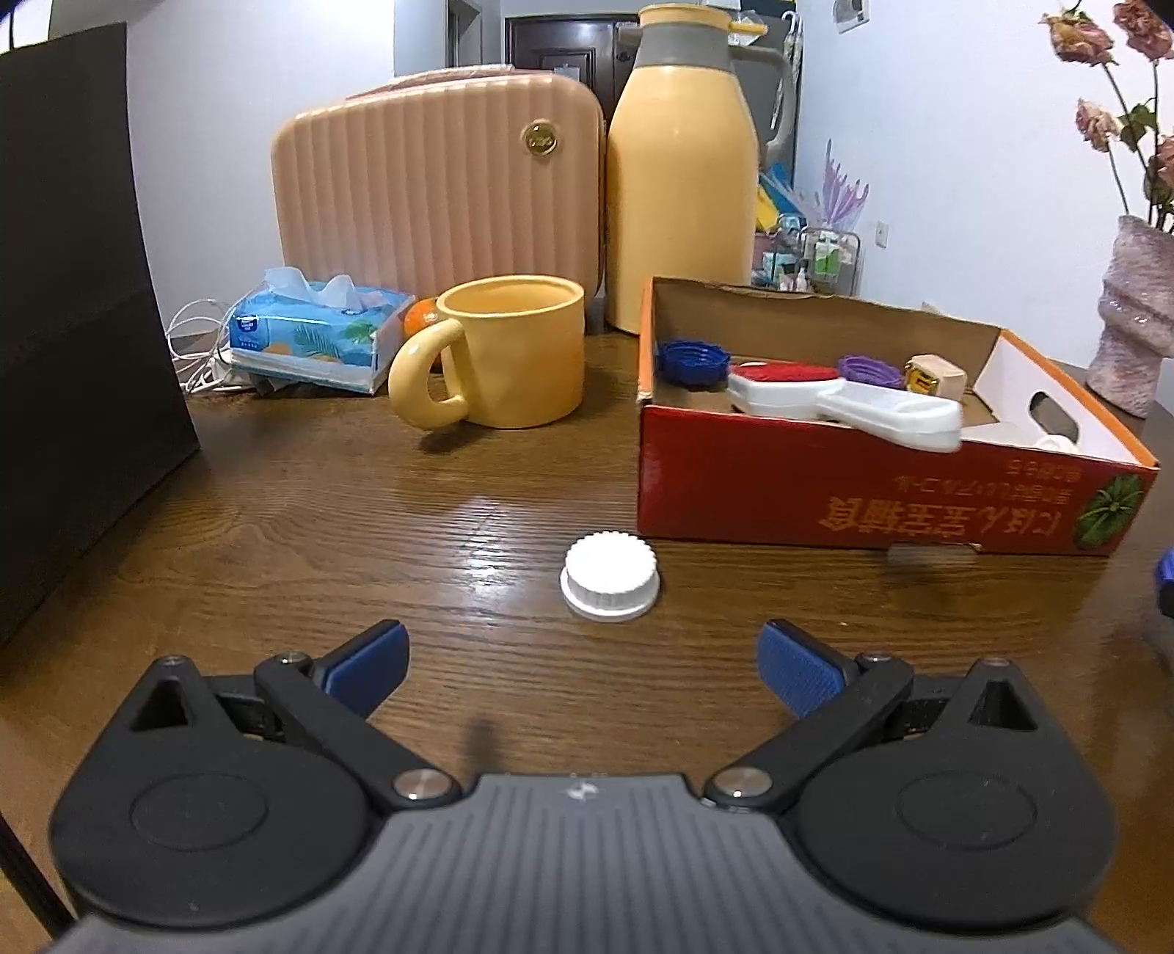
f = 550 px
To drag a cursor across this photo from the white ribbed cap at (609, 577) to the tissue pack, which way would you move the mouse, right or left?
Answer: left
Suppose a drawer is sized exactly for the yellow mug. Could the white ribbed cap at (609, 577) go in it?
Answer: yes
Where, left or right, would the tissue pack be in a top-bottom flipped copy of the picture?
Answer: left
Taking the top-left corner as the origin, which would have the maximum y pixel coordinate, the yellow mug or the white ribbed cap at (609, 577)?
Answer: the white ribbed cap
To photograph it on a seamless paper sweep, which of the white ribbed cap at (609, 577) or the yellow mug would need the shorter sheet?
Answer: the white ribbed cap
